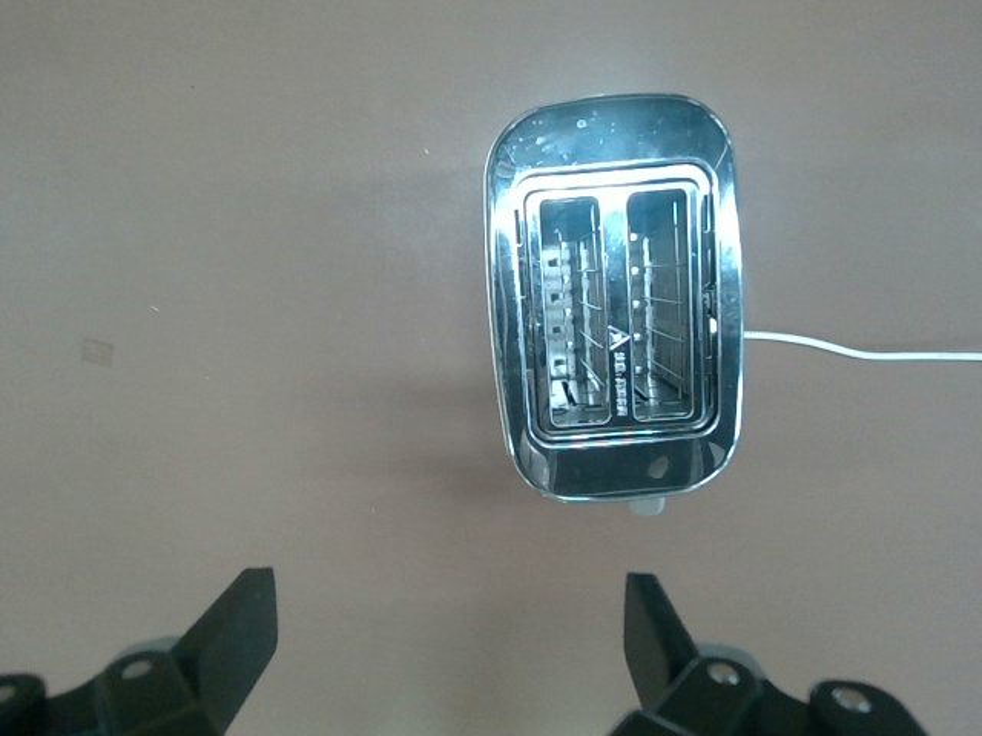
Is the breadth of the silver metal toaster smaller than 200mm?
Yes.

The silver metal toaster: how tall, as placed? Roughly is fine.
185mm.

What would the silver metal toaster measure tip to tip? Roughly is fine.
249mm.

